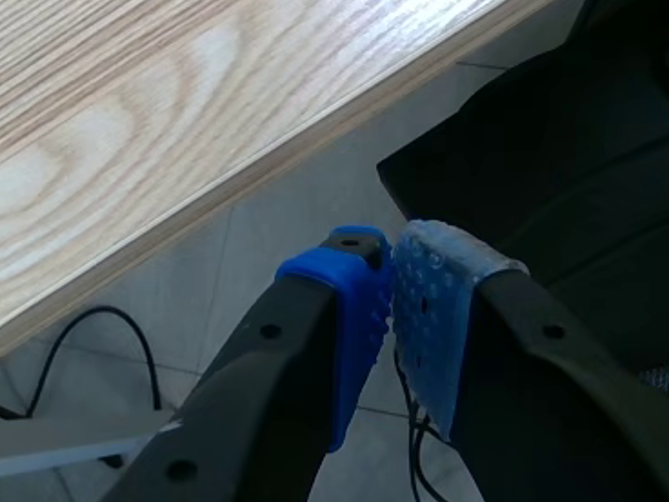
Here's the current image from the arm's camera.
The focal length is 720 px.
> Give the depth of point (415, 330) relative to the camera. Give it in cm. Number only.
12.2
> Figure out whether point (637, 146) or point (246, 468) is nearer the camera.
point (246, 468)
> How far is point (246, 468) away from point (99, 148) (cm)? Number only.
11.9
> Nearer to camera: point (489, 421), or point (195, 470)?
point (195, 470)
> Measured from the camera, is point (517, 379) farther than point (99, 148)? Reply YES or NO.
NO
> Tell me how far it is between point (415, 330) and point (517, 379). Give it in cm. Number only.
3.4
